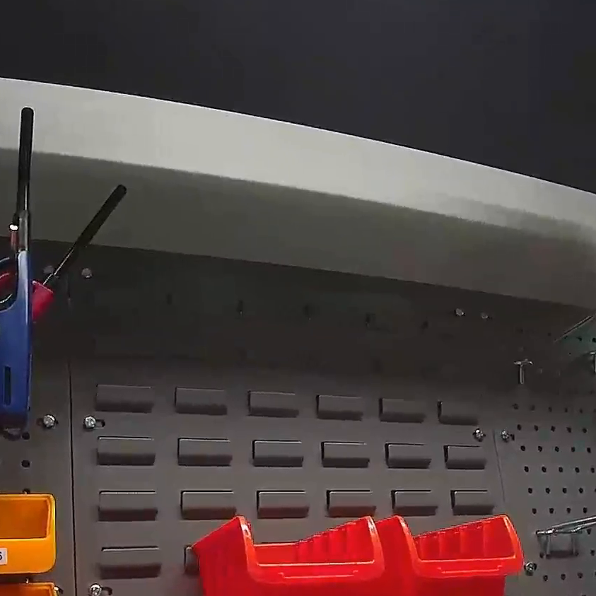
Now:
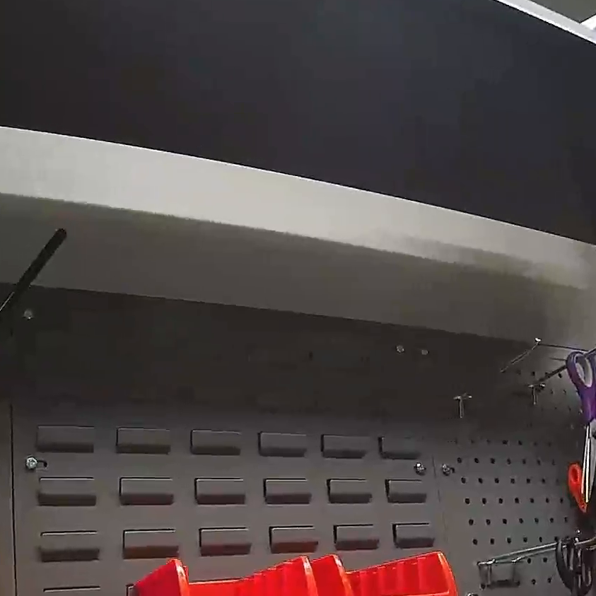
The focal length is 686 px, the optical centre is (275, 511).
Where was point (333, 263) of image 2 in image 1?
[389, 226]
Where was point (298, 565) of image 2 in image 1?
[361, 526]
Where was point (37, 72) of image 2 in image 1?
[96, 27]
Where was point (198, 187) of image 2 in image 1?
[252, 148]
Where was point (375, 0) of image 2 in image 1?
out of view
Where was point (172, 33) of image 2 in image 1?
out of view
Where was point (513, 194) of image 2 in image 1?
[576, 155]
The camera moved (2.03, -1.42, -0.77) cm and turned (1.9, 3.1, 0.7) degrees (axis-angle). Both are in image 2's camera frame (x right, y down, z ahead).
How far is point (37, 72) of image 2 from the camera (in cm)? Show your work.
In image 1: (96, 27)
Lens distortion: too large to triangulate
Depth by eye ≈ 60.7 cm
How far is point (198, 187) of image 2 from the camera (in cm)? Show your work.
In image 1: (252, 148)
Lens distortion: too large to triangulate
Depth by eye ≈ 90.4 cm
